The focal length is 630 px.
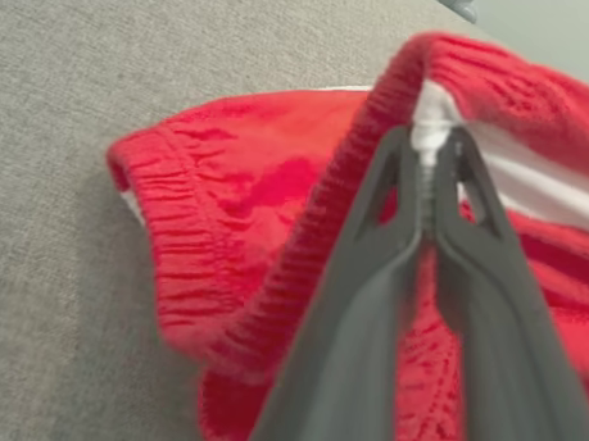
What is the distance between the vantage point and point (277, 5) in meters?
0.284

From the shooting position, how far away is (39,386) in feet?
0.547

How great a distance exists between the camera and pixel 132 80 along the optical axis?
0.218 metres

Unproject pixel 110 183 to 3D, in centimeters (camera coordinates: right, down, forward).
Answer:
(-5.3, -1.1, 19.7)

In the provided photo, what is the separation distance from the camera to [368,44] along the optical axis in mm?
308

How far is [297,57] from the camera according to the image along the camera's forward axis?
0.270 meters

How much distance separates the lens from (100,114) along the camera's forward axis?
206 mm

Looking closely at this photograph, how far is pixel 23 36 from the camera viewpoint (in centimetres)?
20.5

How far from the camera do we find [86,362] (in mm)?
174

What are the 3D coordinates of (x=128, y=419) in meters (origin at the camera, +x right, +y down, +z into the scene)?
(-0.040, 0.048, 0.173)

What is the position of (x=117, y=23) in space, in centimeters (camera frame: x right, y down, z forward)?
(-6.3, -7.0, 22.7)

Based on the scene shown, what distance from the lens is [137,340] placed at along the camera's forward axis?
0.596ft
